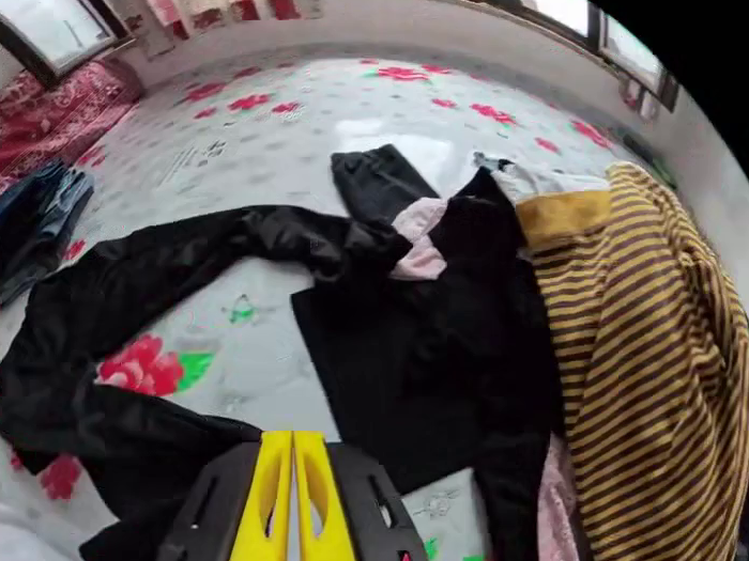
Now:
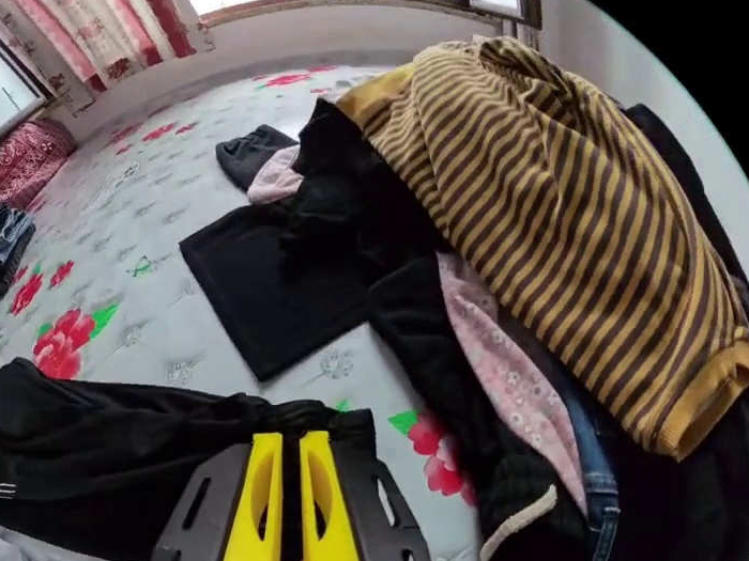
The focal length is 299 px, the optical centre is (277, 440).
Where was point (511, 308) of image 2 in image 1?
[584, 518]
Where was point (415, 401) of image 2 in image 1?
[487, 548]
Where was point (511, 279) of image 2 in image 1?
[595, 499]
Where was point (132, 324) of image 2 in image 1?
[232, 392]
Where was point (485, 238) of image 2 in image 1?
[595, 458]
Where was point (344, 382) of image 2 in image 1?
[438, 522]
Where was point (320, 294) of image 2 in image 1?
[438, 426]
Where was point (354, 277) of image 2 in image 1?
[471, 415]
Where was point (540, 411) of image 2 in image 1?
out of view
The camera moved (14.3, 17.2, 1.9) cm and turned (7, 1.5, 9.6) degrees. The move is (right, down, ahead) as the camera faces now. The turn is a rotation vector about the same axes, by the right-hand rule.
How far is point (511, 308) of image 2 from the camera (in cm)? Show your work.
Same point in image 1: (584, 518)
Lens distortion: too large to triangulate
Depth by eye ≈ 20.2 cm
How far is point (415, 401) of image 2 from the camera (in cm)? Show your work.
Same point in image 1: (487, 548)
Lens distortion: too large to triangulate
Depth by eye ≈ 29.2 cm
